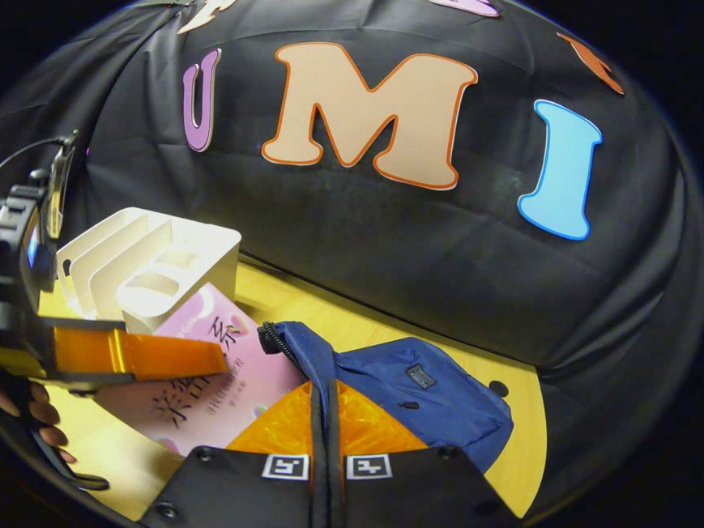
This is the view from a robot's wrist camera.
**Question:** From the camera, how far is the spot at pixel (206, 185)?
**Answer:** The spot at pixel (206, 185) lies at roughly 53.4 cm from the camera.

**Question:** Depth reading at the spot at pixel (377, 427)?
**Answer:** The depth of the spot at pixel (377, 427) is 9.1 cm.

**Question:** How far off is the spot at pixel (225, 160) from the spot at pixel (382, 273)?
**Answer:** The vector from the spot at pixel (382, 273) to the spot at pixel (225, 160) has a length of 44.7 cm.

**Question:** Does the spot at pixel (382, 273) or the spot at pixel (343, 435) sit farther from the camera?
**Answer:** Of the two, the spot at pixel (382, 273) and the spot at pixel (343, 435), the farther is the spot at pixel (382, 273).

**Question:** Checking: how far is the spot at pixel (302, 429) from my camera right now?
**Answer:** The depth of the spot at pixel (302, 429) is 8.7 cm.

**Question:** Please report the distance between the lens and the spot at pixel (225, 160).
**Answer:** From the viewpoint of this photo, the spot at pixel (225, 160) is 49.1 cm away.

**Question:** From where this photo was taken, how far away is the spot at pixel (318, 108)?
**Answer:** The spot at pixel (318, 108) appears at a camera distance of 38.3 cm.

